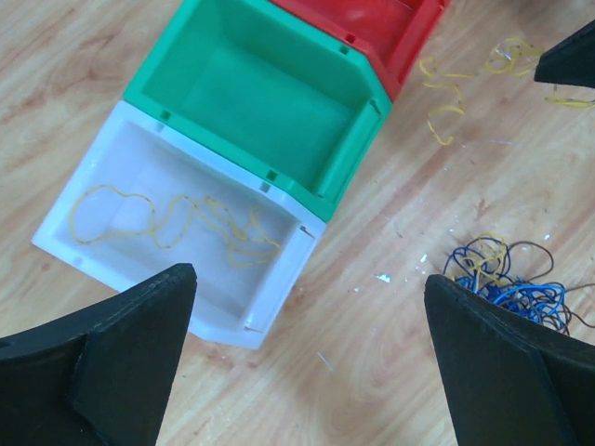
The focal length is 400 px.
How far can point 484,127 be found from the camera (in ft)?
1.270

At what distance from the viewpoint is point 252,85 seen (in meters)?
0.378

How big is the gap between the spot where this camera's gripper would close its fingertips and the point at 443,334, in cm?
5.1

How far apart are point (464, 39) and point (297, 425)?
403 mm

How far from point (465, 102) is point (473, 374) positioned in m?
0.349

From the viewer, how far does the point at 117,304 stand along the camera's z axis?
0.104 meters

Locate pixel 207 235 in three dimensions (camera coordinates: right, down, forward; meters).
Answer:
(-0.081, 0.011, 0.366)

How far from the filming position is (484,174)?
383mm

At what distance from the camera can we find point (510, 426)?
0.082 m

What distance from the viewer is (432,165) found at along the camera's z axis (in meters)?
0.382

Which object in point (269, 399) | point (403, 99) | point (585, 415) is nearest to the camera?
point (585, 415)

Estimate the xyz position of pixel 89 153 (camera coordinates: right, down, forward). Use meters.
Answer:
(-0.149, -0.050, 0.292)

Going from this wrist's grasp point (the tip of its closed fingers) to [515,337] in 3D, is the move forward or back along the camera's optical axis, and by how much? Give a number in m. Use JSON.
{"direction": "back", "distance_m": 0.065}

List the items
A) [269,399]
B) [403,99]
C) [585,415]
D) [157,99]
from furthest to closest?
[403,99] → [269,399] → [157,99] → [585,415]

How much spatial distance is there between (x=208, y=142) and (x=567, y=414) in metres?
0.271

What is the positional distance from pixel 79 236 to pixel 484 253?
353 mm

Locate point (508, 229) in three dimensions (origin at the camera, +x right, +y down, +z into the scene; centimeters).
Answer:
(20.4, 0.7, 38.0)

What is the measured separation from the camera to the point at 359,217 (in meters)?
0.375

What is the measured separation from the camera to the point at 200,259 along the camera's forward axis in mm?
364

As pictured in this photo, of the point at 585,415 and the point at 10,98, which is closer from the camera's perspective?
the point at 585,415

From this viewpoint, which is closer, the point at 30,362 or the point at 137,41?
the point at 30,362

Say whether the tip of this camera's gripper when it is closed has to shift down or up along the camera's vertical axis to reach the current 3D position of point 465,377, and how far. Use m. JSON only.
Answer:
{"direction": "down", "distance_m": 0.022}

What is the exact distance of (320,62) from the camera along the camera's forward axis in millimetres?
330

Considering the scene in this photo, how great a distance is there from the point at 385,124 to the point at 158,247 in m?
0.240

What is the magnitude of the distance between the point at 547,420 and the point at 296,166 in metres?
0.321

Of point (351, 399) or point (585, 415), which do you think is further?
point (351, 399)

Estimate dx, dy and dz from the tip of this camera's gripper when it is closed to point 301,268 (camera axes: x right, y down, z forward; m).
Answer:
(0.000, 0.019, 0.189)
